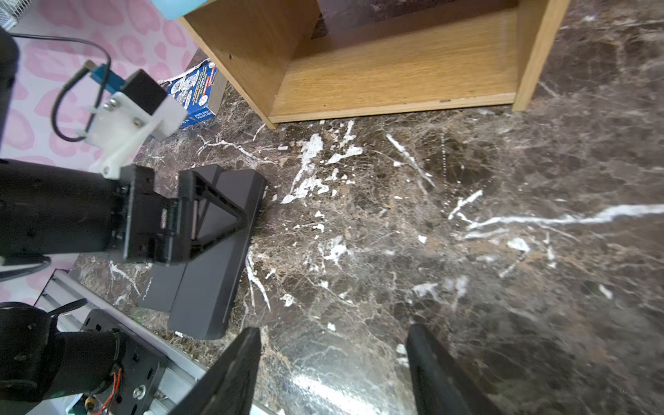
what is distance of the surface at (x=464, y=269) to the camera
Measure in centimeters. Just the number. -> 19.7
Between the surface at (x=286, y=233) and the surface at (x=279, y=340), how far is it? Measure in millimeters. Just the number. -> 107
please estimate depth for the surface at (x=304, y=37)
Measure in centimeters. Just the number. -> 40.8
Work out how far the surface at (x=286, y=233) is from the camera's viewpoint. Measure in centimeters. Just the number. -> 28.3
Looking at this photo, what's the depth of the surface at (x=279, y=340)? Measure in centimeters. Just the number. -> 23.7
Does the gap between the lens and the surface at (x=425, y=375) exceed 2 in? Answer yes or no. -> Yes
